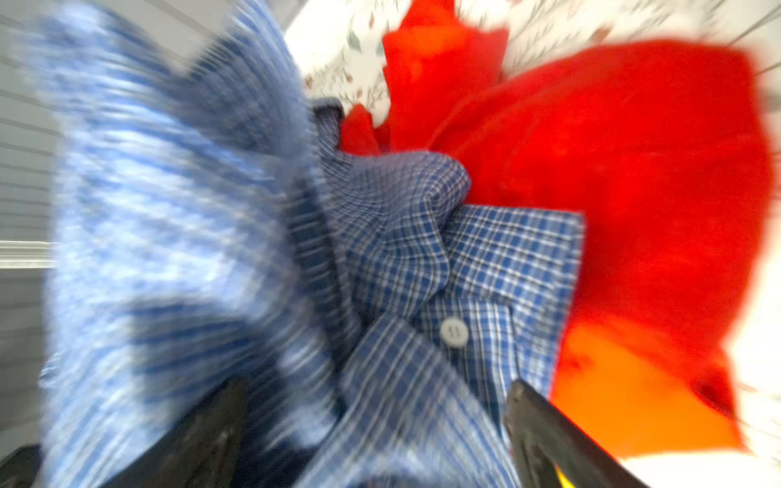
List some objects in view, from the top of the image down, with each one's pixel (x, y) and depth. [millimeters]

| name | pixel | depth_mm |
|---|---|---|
| red cloth | [363, 141] | 222 |
| red cloth | [661, 147] | 108 |

